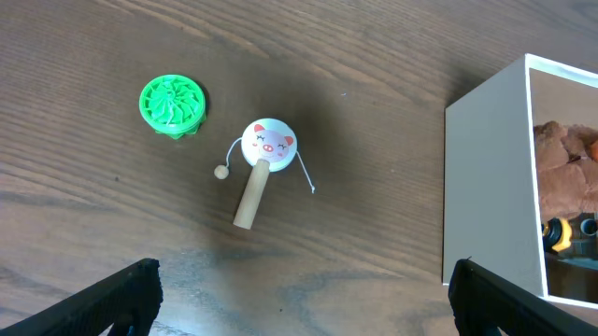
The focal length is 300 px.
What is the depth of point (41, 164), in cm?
23.9
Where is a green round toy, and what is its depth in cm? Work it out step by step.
Pixel: (171, 98)
Opposite edges: (139, 106), (205, 106)
Apparent size = 205 - 139 = 66 px
Real size ~ 5.1 cm
Distance = focal length * real size / apparent size = 300 * 5.1 / 66 = 23.2 cm
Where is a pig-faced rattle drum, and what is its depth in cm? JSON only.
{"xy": [268, 139], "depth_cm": 27.2}
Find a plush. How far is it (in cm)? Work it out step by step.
Pixel: (565, 144)
Opposite edges: (565, 126), (571, 217)
Apparent size = sqrt((571 - 565)**2 + (217 - 126)**2) = 91 px
Real size ~ 7.7 cm
Distance = focal length * real size / apparent size = 300 * 7.7 / 91 = 25.4 cm
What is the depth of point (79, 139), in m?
0.25
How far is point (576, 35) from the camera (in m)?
0.42
